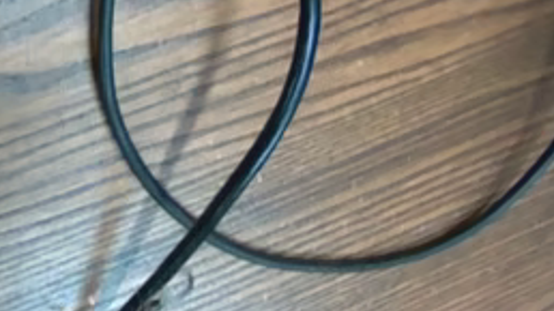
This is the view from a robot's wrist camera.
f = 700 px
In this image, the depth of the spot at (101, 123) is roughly 0.196 meters.
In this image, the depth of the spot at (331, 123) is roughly 0.232 meters.
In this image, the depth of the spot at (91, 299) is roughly 0.211 meters.
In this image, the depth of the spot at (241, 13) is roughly 0.206 meters.
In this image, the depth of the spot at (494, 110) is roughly 0.262 meters.
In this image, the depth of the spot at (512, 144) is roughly 0.270 meters.
